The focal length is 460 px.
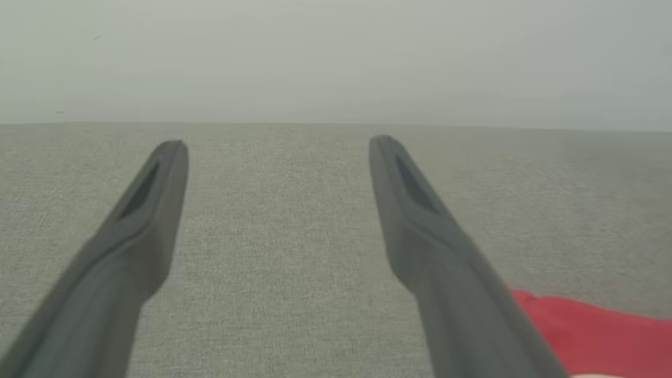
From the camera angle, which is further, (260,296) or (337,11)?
(337,11)

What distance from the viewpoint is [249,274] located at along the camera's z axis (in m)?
0.32

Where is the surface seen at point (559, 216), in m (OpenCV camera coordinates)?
(0.184, 0.021, 0.404)

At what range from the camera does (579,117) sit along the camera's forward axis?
0.78m

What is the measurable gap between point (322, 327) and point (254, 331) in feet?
0.13

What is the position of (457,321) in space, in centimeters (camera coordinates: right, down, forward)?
(1.7, 1.8, 7.0)

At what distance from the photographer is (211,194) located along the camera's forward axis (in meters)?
0.38

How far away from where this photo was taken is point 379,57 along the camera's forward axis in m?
0.66

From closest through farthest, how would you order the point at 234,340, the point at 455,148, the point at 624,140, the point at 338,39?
the point at 234,340, the point at 455,148, the point at 624,140, the point at 338,39

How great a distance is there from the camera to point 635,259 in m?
0.37

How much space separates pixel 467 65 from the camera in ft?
2.25

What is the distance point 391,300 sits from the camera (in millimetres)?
311

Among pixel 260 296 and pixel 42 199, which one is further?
pixel 42 199

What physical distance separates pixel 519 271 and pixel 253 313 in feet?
0.61

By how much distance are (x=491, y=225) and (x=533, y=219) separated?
0.132 ft

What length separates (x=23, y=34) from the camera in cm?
56.3

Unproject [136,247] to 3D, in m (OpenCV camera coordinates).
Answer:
(-0.033, 0.009, 0.075)

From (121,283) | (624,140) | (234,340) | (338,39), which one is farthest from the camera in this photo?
(338,39)

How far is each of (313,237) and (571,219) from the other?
21.7cm

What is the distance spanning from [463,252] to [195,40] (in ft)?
1.99

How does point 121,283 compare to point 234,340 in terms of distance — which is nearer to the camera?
point 121,283

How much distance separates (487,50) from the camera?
680mm

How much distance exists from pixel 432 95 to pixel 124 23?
1.499ft
